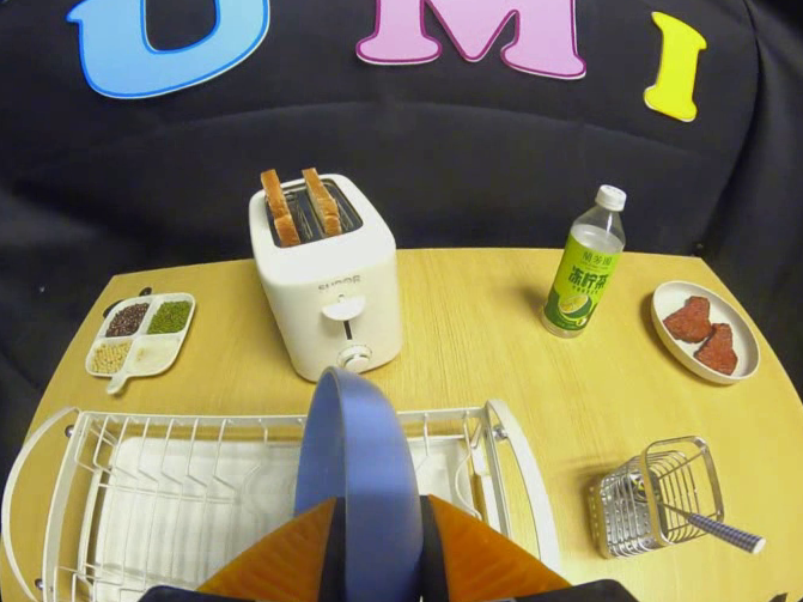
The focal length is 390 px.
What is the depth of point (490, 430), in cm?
28.7
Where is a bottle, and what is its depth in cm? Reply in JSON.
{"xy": [585, 266], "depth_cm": 36.4}
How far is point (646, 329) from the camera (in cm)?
46.0
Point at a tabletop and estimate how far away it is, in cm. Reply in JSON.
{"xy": [496, 332], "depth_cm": 46.2}
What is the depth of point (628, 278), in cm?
54.2
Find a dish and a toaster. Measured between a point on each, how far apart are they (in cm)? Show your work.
Dish: at (705, 332), depth: about 43.0 cm
Toaster: at (327, 284), depth: about 30.8 cm
Gap across the image: about 51.2 cm
Depth gap = 43.0 - 30.8 = 12.2 cm
Straight-line distance = sqrt(gap across the image^2 + depth gap^2) = sqrt(51.2^2 + 12.2^2) = 52.6 cm
